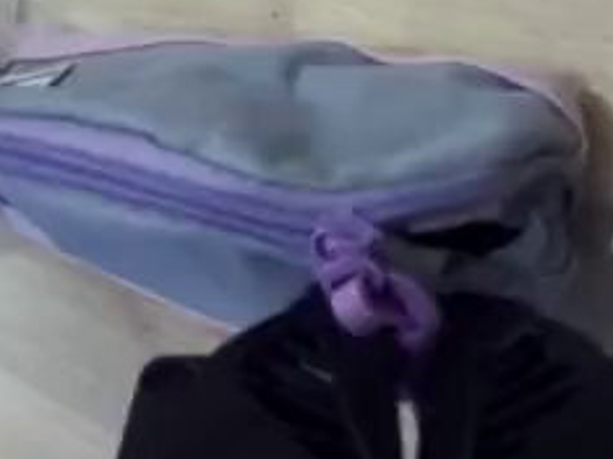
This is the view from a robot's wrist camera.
The spot at pixel 14,387 is at a depth of 36.9cm.
Between the spot at pixel 551,69 and the spot at pixel 126,40, the one that comes first in depth is the spot at pixel 551,69.
The camera depth at the spot at pixel 131,319 is 33.7cm.
A straight line from the spot at pixel 126,40 to the spot at pixel 108,379 would be 11.8cm long.
From where the picture was taken, the spot at pixel 108,379 is about 34.3cm away.
The nearer to the camera, of the spot at pixel 170,342 and the spot at pixel 541,134, is the spot at pixel 541,134.
The 3D distance between the spot at pixel 131,319 and the spot at pixel 170,342 comes to 1.9cm.
The spot at pixel 551,69 and the spot at pixel 541,134 are 5.2cm apart.
